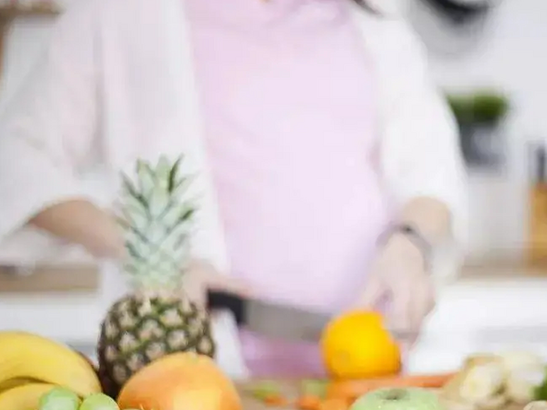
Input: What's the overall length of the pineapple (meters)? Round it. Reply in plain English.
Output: The actual length of the pineapple is close to 0.22m.
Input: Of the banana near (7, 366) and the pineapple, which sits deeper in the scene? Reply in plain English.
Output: Looking at the banana near (7, 366) and the pineapple, the one further back is the pineapple.
